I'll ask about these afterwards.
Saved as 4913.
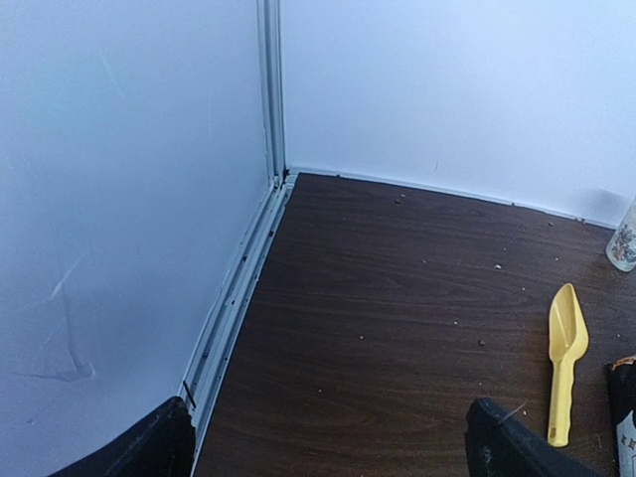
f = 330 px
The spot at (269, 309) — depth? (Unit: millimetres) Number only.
424
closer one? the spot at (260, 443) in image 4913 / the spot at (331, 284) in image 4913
spot at (260, 443) in image 4913
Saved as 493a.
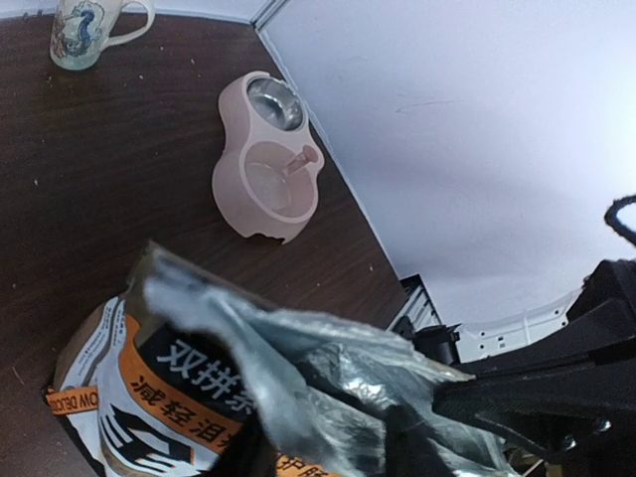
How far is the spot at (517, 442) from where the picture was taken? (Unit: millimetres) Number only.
101
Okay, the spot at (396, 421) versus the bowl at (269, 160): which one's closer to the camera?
spot at (396, 421)
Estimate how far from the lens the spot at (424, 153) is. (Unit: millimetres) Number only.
606
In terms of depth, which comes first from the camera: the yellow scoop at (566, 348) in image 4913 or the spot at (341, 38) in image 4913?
yellow scoop at (566, 348) in image 4913
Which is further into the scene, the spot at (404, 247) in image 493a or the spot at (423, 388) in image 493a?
spot at (404, 247) in image 493a
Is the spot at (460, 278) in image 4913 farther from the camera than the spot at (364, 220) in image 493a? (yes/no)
no
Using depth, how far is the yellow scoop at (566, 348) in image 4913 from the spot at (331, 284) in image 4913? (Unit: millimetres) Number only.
333
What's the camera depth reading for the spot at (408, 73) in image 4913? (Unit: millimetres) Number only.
494
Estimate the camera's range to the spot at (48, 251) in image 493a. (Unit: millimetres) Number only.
251
